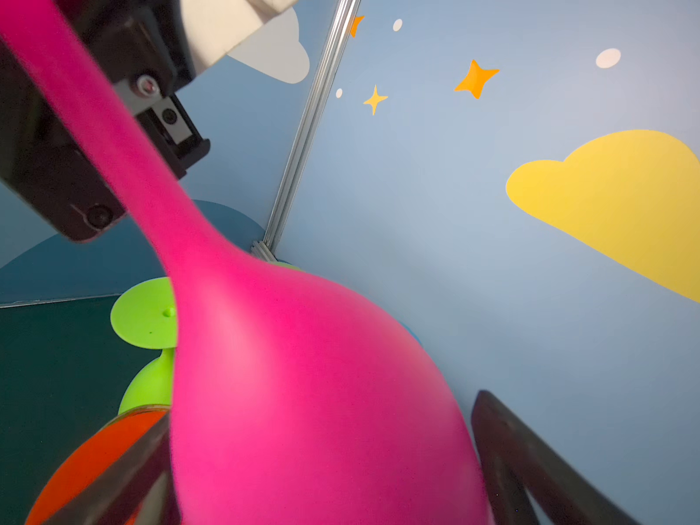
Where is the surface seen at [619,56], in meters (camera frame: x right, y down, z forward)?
(0.314, -0.226, 0.351)

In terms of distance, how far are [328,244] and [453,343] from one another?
0.340 meters

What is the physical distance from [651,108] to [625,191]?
86 millimetres

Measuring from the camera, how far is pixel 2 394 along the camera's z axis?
404 mm

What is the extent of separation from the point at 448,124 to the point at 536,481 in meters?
0.510

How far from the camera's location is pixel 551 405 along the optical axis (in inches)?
16.80

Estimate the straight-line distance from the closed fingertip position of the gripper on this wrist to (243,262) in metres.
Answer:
0.058

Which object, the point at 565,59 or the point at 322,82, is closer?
the point at 565,59

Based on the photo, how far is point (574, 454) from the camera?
0.415m

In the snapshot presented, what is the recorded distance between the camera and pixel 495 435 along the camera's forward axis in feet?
0.291

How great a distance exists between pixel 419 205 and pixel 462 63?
0.724ft

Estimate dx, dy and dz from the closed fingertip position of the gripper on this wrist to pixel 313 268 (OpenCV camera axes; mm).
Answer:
(-88, -33, 654)

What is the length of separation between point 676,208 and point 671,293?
0.278 feet

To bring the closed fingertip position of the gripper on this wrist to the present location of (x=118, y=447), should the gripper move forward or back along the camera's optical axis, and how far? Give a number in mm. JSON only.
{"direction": "forward", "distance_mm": 41}

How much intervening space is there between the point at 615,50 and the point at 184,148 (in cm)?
48.6

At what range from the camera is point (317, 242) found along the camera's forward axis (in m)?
0.737

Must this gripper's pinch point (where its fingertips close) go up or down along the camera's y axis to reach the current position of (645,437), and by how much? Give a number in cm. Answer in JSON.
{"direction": "down", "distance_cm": 13.9}

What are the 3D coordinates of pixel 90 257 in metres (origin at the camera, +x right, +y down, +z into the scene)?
(-0.554, -0.011, 0.593)

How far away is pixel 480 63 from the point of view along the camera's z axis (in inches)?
17.83

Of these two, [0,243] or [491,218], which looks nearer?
[491,218]

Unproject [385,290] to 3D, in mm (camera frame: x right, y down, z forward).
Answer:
(69, 49, 598)

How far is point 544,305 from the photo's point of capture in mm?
423

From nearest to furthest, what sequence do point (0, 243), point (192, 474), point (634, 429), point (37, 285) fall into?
point (192, 474)
point (634, 429)
point (0, 243)
point (37, 285)

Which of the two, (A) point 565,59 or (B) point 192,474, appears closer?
(B) point 192,474

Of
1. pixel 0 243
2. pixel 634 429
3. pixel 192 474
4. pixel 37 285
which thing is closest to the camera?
pixel 192 474

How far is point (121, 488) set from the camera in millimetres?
62

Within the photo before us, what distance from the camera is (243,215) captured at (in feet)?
2.505
